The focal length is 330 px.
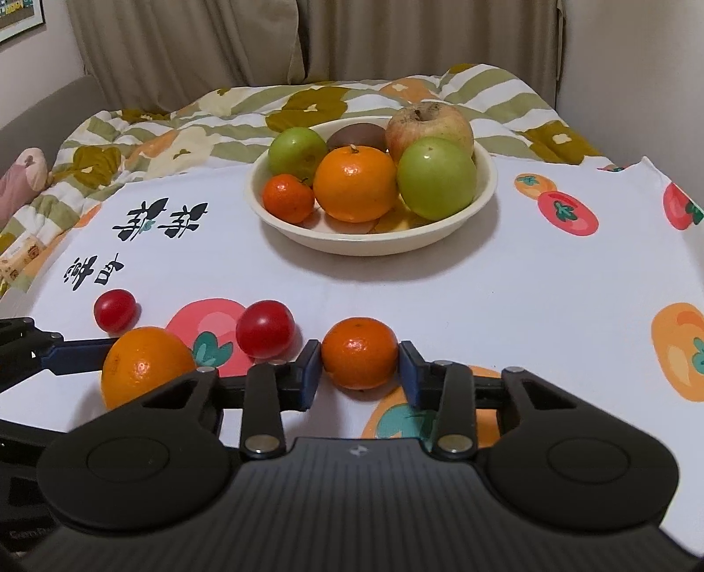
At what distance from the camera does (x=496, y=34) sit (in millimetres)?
953

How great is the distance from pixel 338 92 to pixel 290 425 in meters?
0.922

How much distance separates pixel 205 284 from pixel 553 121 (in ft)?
3.051

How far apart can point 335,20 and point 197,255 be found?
1.189 metres

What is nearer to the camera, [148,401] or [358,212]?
[148,401]

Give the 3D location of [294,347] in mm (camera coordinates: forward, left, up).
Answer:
(178, 35, -42)

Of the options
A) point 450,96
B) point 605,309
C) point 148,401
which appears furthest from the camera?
point 450,96

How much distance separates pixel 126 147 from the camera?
897 mm

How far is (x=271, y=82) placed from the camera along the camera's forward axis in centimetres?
108.5

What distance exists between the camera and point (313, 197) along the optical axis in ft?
0.757

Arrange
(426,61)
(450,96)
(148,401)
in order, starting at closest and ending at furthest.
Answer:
1. (148,401)
2. (450,96)
3. (426,61)

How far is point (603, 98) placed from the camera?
29.32 inches

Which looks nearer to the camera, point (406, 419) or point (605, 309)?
point (406, 419)

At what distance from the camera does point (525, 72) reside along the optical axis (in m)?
1.049

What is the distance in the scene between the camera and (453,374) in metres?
0.090

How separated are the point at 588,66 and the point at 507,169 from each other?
1026 millimetres

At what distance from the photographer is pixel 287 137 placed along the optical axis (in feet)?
0.816

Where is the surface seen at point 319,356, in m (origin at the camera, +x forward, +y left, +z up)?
(0.132, 0.015, -0.035)

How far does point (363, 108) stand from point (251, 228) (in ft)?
2.113

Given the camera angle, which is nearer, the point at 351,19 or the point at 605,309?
the point at 605,309

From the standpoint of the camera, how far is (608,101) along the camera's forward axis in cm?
72.2

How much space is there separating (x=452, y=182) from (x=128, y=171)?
3.216 feet

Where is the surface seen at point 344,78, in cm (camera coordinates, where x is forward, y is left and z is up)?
(115.2, 4.9, 77.4)
